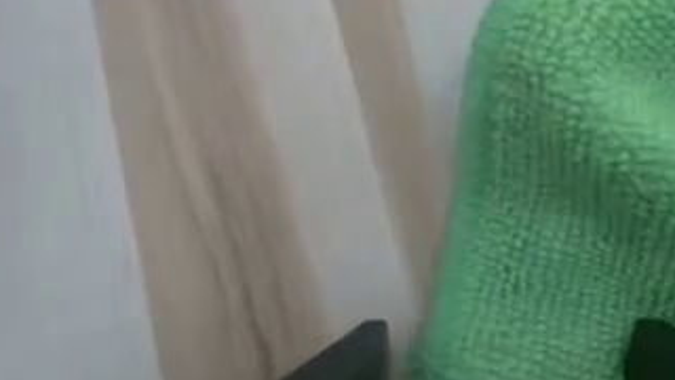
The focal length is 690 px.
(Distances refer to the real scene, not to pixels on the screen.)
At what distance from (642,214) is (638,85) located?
0.018 metres

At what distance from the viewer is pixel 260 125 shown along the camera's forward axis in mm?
103

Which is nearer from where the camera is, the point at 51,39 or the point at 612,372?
the point at 612,372

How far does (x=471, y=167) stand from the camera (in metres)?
0.096

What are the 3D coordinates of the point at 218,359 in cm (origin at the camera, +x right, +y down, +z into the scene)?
(-1.5, 2.3, 9.3)

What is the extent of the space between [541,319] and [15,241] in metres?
0.074

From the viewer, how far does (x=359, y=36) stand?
10.3 cm

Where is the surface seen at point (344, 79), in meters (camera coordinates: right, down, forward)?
(0.002, -0.016, 0.102)

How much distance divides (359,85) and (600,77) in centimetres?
3.4

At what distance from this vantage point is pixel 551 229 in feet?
0.307

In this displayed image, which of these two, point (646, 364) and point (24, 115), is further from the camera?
point (24, 115)

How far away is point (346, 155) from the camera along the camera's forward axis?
0.100m

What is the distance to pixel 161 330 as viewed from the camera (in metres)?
0.095

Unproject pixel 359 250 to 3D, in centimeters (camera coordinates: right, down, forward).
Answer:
(0.3, 0.9, 9.7)

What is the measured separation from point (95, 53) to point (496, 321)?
0.071m

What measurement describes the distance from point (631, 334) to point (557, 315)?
0.012 metres

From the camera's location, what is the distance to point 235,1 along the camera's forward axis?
0.353ft

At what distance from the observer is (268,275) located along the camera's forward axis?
0.322ft

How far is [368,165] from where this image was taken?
0.099m

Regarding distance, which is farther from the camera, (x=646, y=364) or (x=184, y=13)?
(x=184, y=13)

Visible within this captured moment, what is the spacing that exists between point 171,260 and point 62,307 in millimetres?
15
